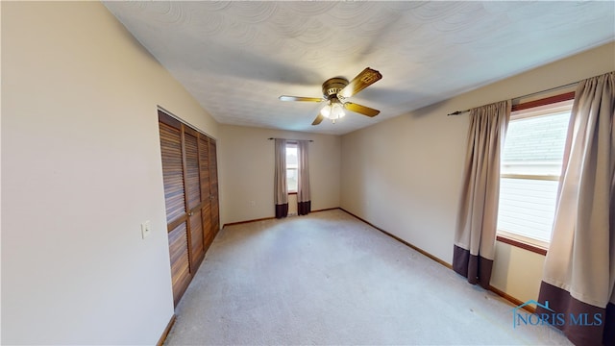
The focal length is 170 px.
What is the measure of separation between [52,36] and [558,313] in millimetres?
3540

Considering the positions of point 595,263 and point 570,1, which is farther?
point 595,263

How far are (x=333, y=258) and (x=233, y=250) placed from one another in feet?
5.11

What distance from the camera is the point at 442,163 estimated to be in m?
2.24

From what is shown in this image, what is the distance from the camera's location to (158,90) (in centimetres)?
134

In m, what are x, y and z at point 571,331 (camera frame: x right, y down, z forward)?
(1.99, 1.19, 1.28)

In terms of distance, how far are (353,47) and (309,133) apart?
114 inches

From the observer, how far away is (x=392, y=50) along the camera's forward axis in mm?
1238

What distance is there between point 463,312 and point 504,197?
47.0 inches

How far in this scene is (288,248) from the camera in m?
2.69

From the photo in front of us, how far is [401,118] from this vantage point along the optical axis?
9.13 ft

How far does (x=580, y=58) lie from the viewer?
128 cm

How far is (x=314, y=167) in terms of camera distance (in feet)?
14.0

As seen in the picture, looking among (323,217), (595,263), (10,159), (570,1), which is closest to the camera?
(10,159)

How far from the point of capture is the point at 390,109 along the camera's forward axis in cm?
252

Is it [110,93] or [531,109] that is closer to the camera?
[110,93]

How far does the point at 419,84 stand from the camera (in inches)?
69.1

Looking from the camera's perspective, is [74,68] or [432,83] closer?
[74,68]

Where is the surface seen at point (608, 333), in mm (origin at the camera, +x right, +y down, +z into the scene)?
(2126, 1136, 1197)

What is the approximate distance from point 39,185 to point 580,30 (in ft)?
9.49

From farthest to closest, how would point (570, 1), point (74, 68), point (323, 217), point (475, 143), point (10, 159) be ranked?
point (323, 217) → point (475, 143) → point (570, 1) → point (74, 68) → point (10, 159)

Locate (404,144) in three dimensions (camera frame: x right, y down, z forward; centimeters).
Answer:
(158, -46, 277)

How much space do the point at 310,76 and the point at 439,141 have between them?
1.93m
